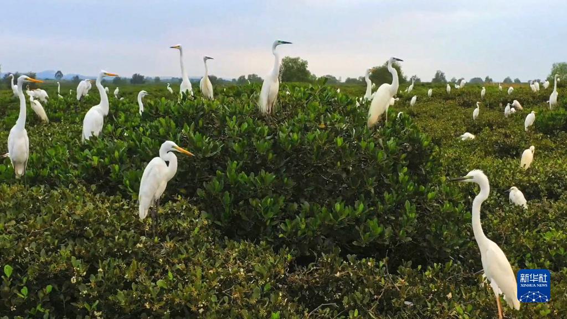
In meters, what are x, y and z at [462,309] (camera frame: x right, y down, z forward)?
(1.34, 1.13, 2.89)

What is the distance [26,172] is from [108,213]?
1858mm

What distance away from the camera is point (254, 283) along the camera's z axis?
9.92ft

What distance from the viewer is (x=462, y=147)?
9688 millimetres

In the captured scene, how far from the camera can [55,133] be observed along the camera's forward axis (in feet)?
24.4

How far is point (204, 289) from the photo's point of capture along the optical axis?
8.87 feet

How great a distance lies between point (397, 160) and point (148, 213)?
2830 mm

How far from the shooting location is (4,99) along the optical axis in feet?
51.1

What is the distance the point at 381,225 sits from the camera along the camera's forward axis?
379 cm

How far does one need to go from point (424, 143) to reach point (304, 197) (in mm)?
1690

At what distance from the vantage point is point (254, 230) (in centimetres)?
398

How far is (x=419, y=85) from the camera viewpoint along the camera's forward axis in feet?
142

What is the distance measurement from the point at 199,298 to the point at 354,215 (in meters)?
1.75

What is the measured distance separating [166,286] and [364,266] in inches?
66.0

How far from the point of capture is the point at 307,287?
11.2 feet

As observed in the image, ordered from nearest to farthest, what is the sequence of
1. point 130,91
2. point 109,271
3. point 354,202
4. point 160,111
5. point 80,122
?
point 109,271 < point 354,202 < point 160,111 < point 80,122 < point 130,91

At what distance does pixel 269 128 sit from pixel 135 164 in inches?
65.5

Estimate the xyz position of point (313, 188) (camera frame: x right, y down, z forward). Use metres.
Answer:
(0.33, 0.32, 4.27)

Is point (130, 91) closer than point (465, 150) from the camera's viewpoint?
No

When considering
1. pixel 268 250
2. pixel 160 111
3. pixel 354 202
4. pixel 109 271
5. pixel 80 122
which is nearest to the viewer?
pixel 109 271

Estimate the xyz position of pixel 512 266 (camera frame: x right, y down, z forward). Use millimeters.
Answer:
(2291, 1067, 3861)

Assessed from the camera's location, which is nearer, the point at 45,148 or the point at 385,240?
the point at 385,240

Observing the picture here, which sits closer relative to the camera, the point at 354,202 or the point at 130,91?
the point at 354,202
